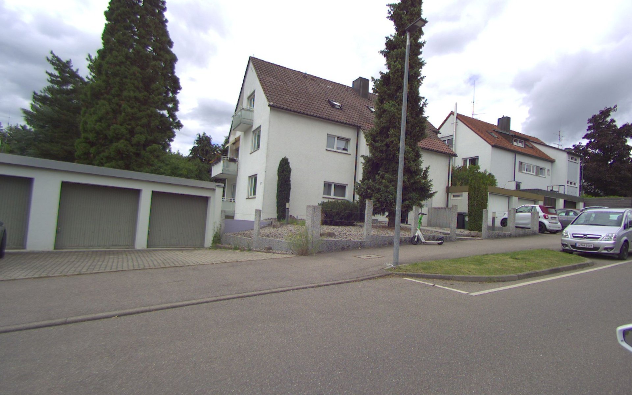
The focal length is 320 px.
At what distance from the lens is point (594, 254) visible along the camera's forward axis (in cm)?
1081

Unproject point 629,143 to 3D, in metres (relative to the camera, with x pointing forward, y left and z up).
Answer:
(37.07, -35.63, 6.17)

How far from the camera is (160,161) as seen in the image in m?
26.4

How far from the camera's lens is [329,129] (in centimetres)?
1942

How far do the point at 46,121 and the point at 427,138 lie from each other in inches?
1480

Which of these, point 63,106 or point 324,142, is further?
point 63,106

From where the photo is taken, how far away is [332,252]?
32.0 ft

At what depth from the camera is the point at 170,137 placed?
29.3 meters

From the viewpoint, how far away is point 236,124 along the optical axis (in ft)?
69.9

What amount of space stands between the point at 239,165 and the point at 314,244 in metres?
14.0

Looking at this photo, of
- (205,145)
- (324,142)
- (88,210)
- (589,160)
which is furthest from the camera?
(589,160)

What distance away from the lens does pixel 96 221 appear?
11.4 meters

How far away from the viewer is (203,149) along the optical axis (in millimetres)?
32904

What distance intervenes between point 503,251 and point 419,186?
5248 millimetres

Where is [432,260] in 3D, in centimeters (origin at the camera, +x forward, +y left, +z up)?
(831, -292, -149)

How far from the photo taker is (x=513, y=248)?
1069 cm

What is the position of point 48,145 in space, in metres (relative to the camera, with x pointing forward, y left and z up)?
(30.94, 25.75, 4.98)

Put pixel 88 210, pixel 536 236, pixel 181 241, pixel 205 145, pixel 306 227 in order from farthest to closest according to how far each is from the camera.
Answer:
pixel 205 145
pixel 536 236
pixel 181 241
pixel 88 210
pixel 306 227

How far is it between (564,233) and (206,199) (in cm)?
1349

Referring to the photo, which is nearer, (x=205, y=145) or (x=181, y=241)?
(x=181, y=241)

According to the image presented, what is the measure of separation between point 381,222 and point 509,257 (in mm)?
8447

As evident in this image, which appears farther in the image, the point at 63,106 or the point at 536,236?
the point at 63,106

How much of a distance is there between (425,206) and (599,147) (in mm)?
33043
